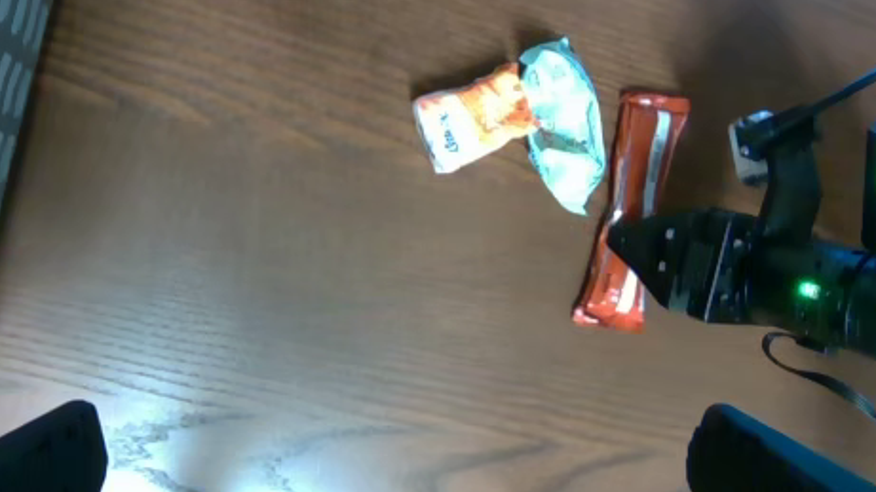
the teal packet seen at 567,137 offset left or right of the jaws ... Right 12 centimeters.
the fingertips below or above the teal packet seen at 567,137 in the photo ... Below.
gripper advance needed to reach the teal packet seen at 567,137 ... 32 centimeters.
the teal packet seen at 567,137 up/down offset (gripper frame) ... Down 6 centimeters.
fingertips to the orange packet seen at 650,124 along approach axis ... 36 centimeters.
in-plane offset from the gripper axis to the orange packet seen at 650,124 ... Right 19 centimeters / down 6 centimeters.
